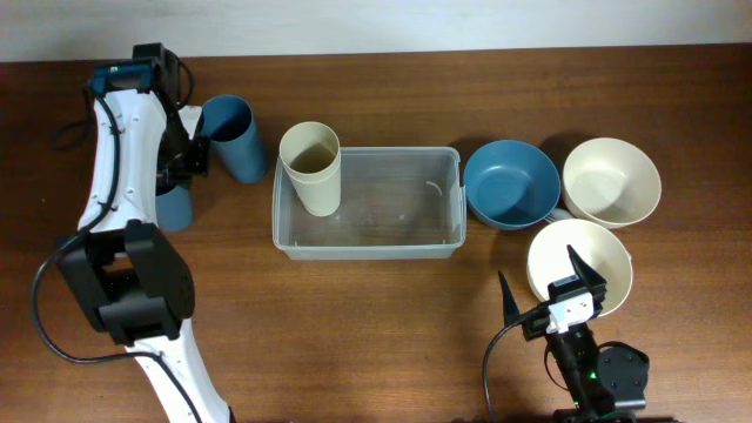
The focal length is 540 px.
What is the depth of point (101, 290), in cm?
51.1
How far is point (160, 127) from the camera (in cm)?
61.1
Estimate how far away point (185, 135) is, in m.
0.72
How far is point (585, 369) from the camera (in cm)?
63.6
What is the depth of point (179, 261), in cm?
55.3
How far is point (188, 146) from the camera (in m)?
0.75
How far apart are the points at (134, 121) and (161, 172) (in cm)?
19.9
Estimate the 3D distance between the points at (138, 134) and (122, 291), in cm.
16.3
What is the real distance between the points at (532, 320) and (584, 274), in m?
0.10
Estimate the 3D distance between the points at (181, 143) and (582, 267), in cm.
56.6
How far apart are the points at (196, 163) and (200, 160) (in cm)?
0.7
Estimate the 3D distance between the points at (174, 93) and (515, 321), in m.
0.52
